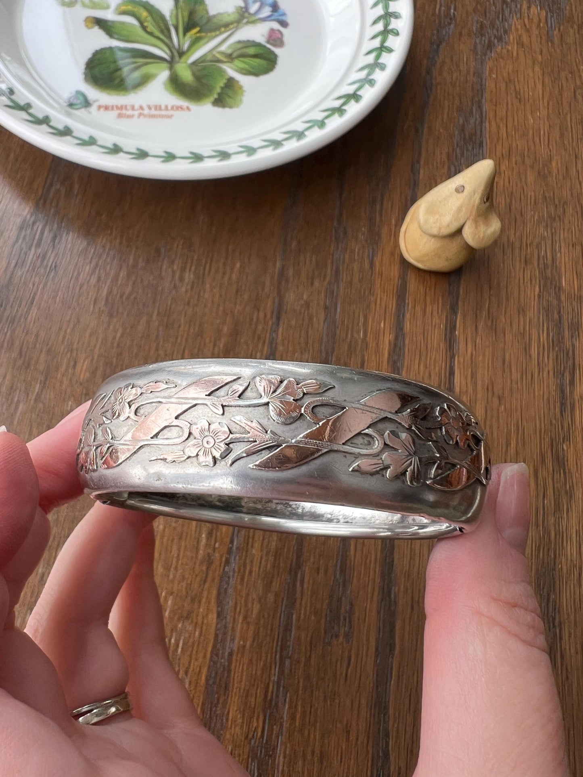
the carved ivory figurine, width
(1) 3 cm
(2) 2 cm
(3) 5 cm
(4) 4 cm
2

If you measured the silver bangle bracelet with a tape, what would you get along its longest side?
(1) 4 cm
(2) 6 cm
2

How far is the carved ivory figurine @ (452, 221) from the silver bangle bracelet @ (285, 449)?
(1) 8 cm
(2) 4 cm
(3) 31 cm
(4) 16 cm
1

Could you estimate how far the silver bangle bracelet is from the camera?
(1) 9 cm
(2) 14 cm
(3) 5 cm
2

